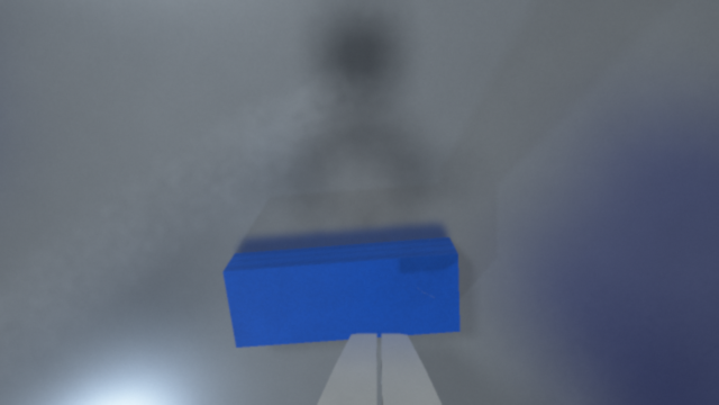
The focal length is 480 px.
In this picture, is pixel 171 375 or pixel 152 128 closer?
pixel 152 128

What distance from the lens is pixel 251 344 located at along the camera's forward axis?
0.13m

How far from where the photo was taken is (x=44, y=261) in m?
0.14

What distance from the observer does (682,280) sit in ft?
0.47

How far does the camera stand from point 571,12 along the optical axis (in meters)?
0.12

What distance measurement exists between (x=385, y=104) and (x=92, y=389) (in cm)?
12.9

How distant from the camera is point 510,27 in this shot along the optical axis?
0.12 m

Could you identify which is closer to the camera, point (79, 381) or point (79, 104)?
point (79, 104)

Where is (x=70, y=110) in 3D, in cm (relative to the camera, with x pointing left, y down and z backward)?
(7.7, -2.4, -12.7)

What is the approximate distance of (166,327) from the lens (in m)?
0.15

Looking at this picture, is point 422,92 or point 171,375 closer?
point 422,92

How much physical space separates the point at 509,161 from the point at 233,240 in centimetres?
8.1

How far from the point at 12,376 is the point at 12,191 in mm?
62

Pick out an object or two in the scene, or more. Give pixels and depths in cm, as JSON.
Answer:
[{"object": "block", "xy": [343, 291], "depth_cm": 12.9}]

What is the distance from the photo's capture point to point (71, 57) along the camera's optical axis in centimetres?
12.4

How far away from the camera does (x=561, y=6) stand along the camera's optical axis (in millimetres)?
120

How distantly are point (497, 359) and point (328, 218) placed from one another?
0.229 feet

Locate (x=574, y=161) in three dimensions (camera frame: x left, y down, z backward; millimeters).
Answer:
(-59, -11, -132)
